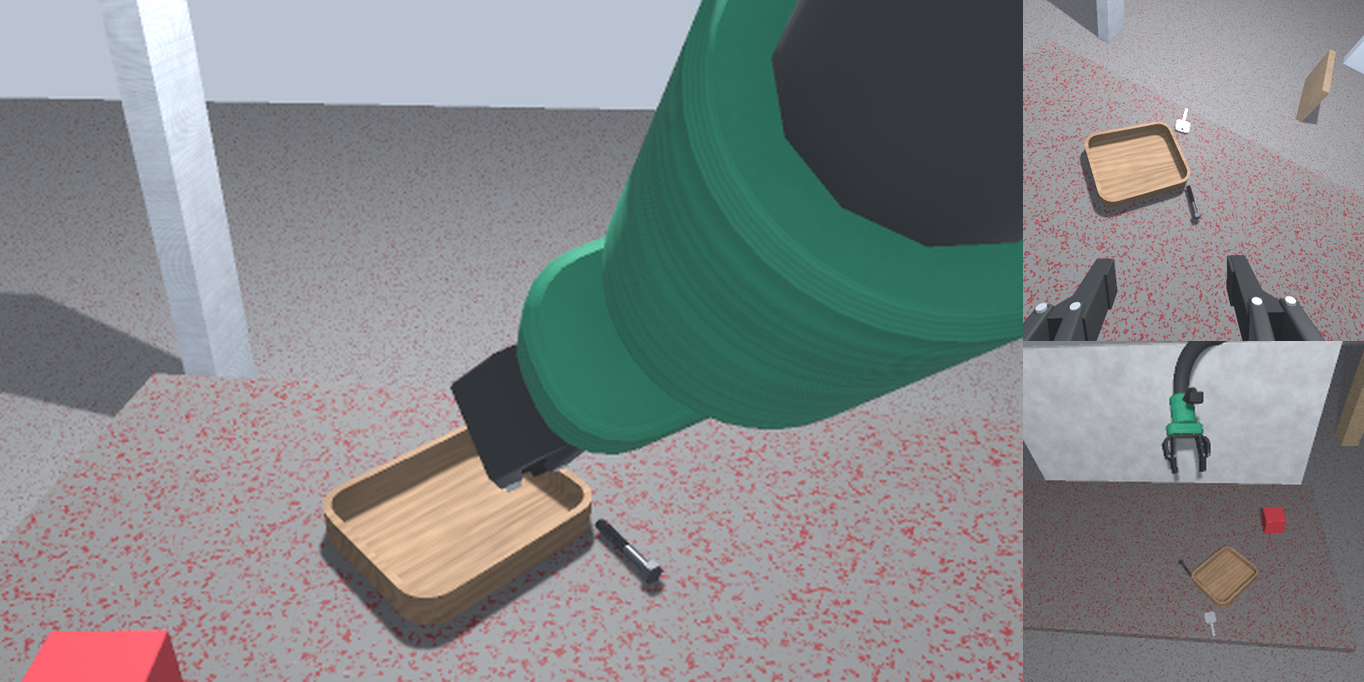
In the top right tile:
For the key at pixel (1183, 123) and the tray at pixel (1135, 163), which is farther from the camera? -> The key
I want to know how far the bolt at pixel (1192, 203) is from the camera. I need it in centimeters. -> About 42.0 centimeters
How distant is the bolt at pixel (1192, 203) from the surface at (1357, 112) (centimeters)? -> About 220.8 centimeters
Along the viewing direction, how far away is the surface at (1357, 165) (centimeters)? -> About 183.9 centimeters
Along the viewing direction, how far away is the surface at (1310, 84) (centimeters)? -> About 196.6 centimeters
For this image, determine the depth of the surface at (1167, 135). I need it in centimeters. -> About 47.7 centimeters
